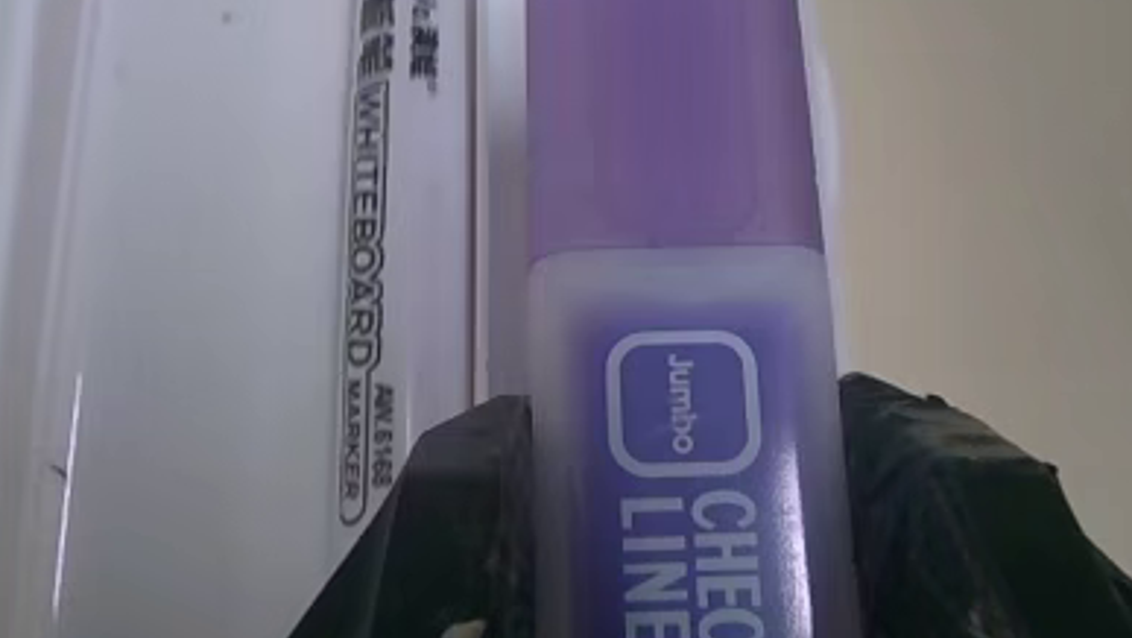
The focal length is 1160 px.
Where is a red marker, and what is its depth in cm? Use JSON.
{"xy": [390, 206], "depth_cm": 12.6}
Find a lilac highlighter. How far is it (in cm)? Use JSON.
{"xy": [680, 504], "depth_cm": 8.1}
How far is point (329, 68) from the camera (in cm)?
14.2
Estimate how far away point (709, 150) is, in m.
0.092
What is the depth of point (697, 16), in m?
0.096
